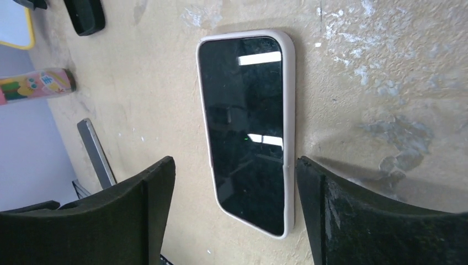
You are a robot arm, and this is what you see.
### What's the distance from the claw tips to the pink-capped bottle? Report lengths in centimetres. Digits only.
39.6

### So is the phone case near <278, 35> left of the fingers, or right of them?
right

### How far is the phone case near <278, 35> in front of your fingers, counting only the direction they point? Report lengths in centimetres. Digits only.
4.2

